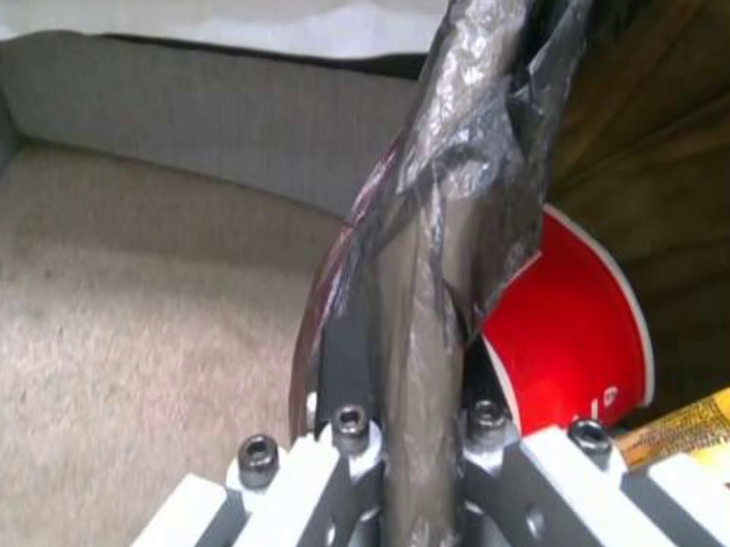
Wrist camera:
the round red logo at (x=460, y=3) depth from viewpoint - not in frame
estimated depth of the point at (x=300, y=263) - 55.8 centimeters
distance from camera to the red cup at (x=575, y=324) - 23.5 centimeters
